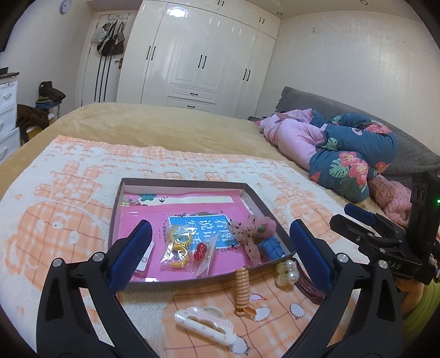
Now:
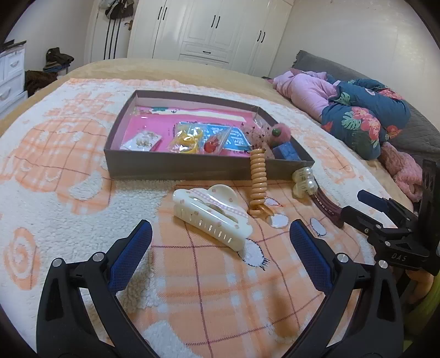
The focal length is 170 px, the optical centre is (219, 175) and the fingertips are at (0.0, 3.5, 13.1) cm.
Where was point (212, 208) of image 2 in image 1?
[206, 325]
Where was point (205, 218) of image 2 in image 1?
[201, 332]
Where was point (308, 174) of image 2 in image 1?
[290, 267]
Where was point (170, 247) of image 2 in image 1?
[177, 349]
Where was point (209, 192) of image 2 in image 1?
[202, 311]
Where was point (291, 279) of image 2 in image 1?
out of view
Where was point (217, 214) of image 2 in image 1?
[209, 329]
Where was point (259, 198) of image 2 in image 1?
[243, 304]
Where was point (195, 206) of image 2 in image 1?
[192, 325]
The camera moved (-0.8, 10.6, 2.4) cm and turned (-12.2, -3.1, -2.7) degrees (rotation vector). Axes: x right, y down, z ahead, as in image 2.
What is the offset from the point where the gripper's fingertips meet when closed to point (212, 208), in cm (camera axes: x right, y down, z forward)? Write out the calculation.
Same point in image 1: (206, 325)
Lens distortion: too large to triangulate
Depth ~ 14.5 cm
Right of the camera = (x - centre x) * depth / focal length = (212 - 219) * 14.5 / 170 = -0.6 cm
Down from the camera = (y - centre y) * depth / focal length = (208 - 175) * 14.5 / 170 = 2.8 cm
From the fingertips = (right, down, depth) - fingertips = (-0.6, 2.8, 14.5) - (0.0, 3.5, 13.1) = (-0.6, -0.7, 1.4) cm
Is that point where the fingertips would close? no
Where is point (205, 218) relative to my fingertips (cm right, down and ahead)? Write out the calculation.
Same point in image 1: (201, 332)
Lens distortion: too large to triangulate
Depth ~ 13.7 cm
Right of the camera ~ -1.2 cm
Down from the camera ~ 3.6 cm
From the fingertips = (right, down, depth) - fingertips = (-1.2, 3.6, 13.7) - (0.0, 3.5, 13.1) = (-1.2, 0.1, 0.6) cm
Is that point where the fingertips would close? maybe
